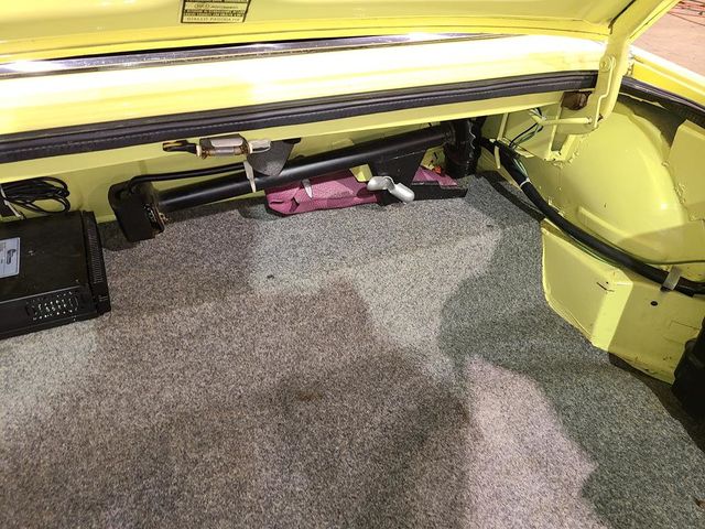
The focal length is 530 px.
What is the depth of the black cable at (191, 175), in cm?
86.0
